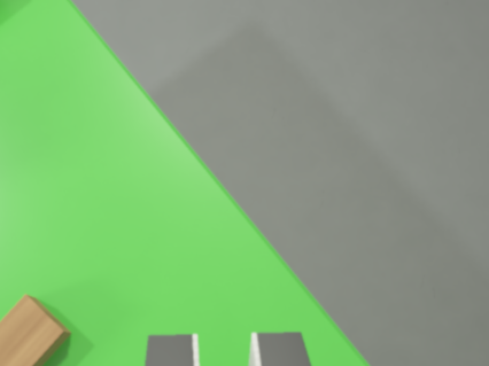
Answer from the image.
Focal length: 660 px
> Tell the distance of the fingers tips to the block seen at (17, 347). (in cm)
roughly 17.7 cm
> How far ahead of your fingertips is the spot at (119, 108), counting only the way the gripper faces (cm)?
roughly 19.9 cm
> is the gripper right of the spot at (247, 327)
no
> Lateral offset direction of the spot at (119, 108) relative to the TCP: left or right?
left
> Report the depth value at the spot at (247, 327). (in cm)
roughly 29.8 cm
